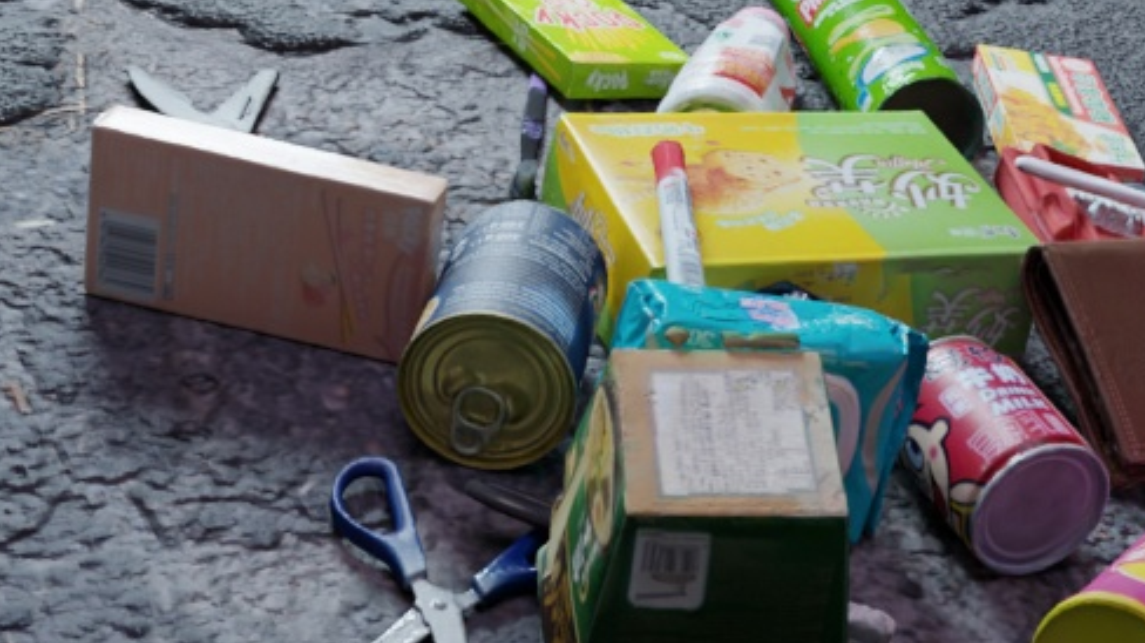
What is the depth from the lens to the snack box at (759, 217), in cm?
106.0
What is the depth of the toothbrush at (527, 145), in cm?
119.2
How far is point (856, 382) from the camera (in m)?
0.860
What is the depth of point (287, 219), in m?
0.948
